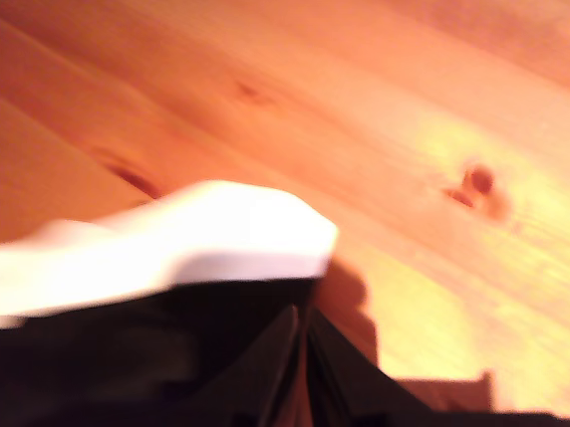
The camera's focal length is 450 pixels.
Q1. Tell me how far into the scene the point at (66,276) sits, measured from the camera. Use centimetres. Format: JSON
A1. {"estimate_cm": 26.9}

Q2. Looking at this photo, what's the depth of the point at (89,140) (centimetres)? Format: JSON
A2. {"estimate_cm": 30.3}

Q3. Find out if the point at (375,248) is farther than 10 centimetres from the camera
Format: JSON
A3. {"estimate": true}

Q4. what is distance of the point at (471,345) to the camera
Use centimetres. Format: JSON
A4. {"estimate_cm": 22.8}

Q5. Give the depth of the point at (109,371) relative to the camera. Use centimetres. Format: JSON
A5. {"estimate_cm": 23.9}

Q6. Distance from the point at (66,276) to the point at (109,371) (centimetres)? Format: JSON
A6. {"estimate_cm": 6.6}

